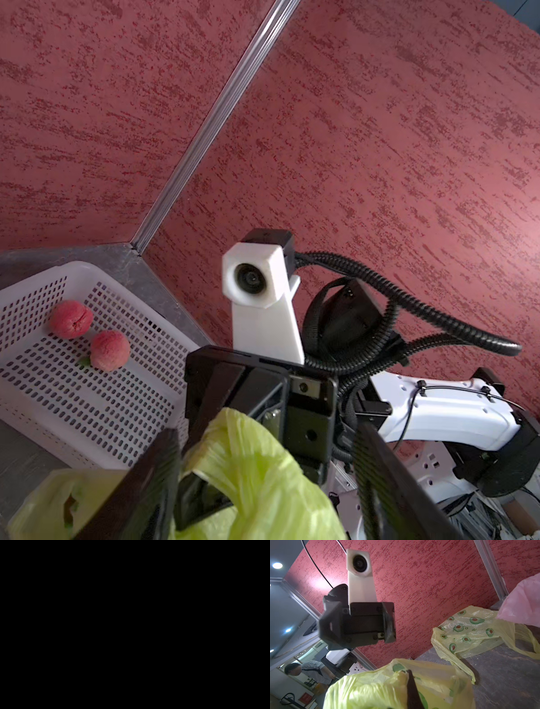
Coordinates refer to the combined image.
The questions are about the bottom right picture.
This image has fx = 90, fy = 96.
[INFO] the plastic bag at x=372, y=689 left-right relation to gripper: left
